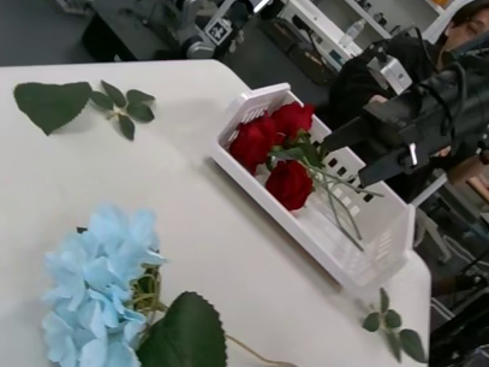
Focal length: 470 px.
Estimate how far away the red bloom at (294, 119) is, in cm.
87.3
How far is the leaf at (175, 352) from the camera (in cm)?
36.5
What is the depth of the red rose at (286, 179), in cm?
75.8
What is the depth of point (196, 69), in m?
1.018
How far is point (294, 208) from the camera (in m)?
0.797
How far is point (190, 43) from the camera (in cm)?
242.8
